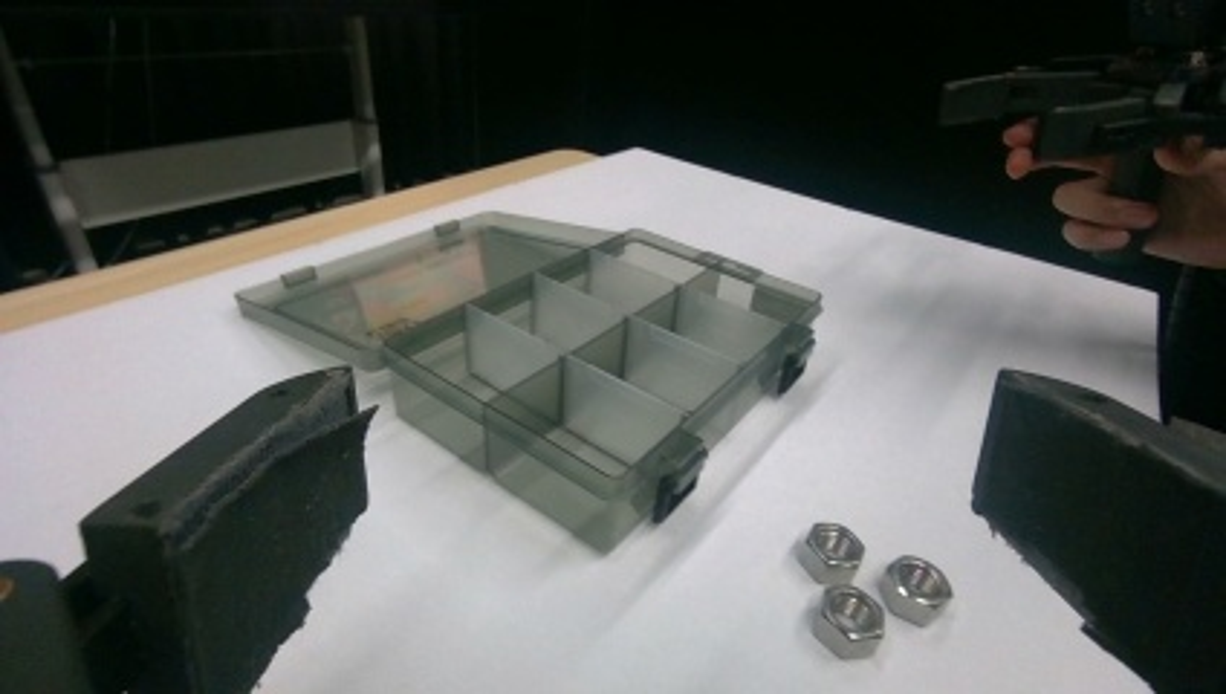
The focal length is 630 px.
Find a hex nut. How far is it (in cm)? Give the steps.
Location: (831, 547)
Edges: (811, 574), (852, 533)
Span in pixels = sqrt((852 - 811)^2 + (574 - 533)^2) = 58 px
True span ≈ 2.3 cm
Distance from the camera = focal length * true span / span in pixels = 630 * 2.3 / 58 = 25.0 cm
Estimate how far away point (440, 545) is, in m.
0.237
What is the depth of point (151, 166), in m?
1.404
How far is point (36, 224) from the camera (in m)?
1.341
